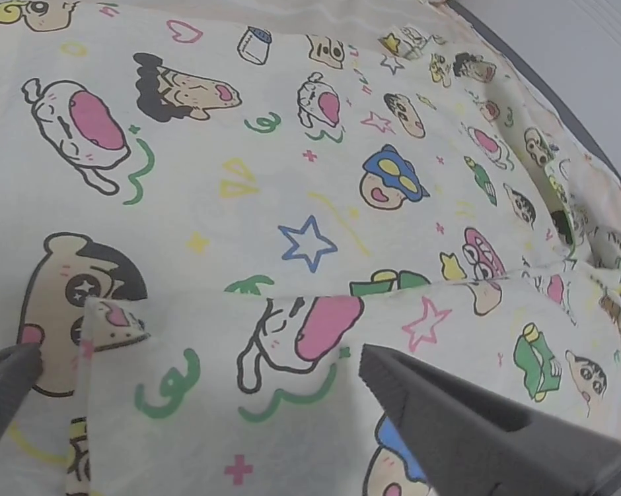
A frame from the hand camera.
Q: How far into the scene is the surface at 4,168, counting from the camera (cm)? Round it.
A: 9 cm.
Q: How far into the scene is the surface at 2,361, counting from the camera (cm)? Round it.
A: 6 cm.
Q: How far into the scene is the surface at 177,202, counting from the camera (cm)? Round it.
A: 12 cm.
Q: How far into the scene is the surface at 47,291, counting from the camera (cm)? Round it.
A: 8 cm.
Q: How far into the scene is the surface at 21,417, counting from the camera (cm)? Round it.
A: 7 cm.
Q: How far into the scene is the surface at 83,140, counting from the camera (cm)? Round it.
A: 11 cm.
